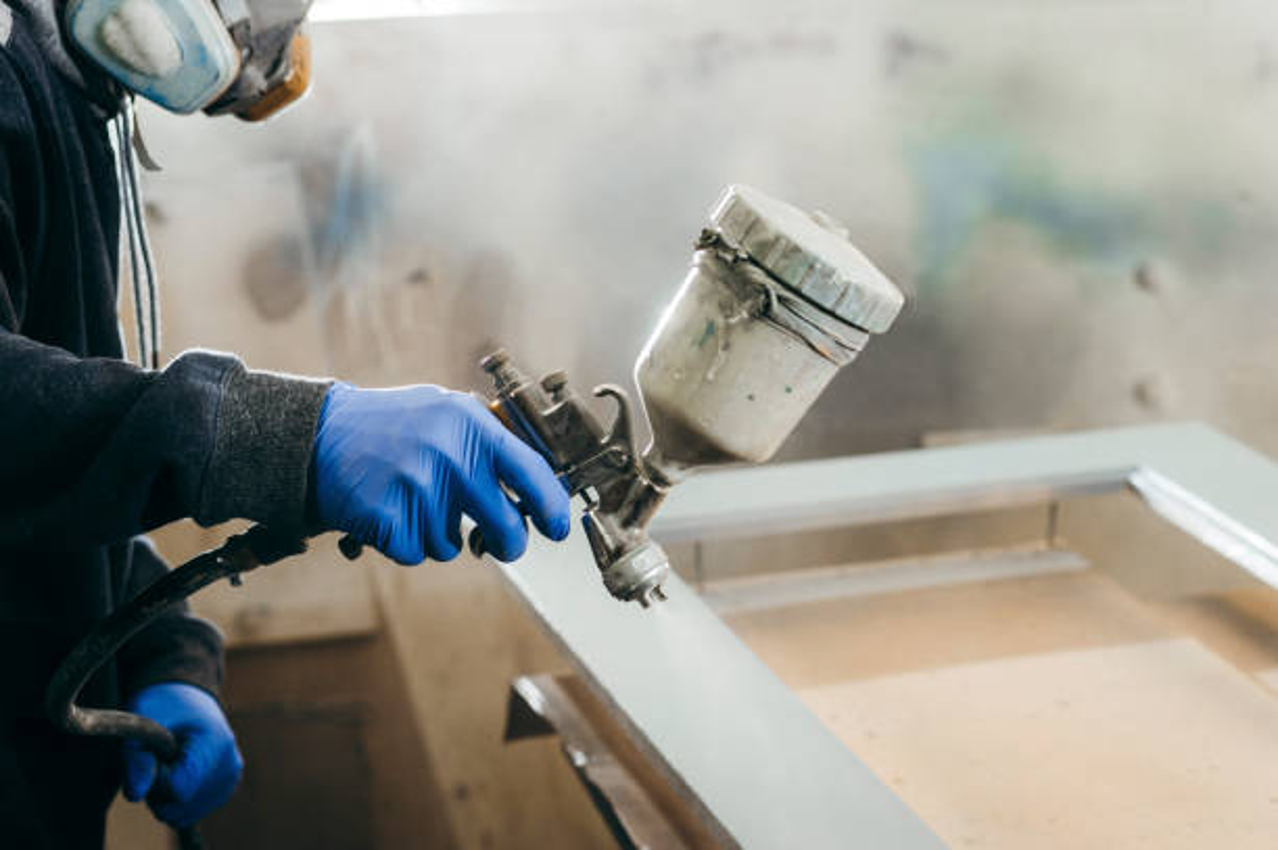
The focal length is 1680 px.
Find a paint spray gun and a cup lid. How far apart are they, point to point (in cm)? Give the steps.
Paint spray gun: pixel (704, 374), depth ≈ 80.9 cm
Cup lid: pixel (807, 257), depth ≈ 79.0 cm
Offset across the image ≈ 7.2 cm
Depth offset = 80.9 − 79.0 = 1.9 cm
Straight-line distance = √(offset across the image² + depth offset²) = √(7.2² + 1.9²) = 7.4 cm
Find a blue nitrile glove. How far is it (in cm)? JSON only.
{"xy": [429, 475], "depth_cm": 77.3}
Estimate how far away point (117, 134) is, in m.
0.949
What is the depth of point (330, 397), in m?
0.785
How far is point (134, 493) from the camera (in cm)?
74.5
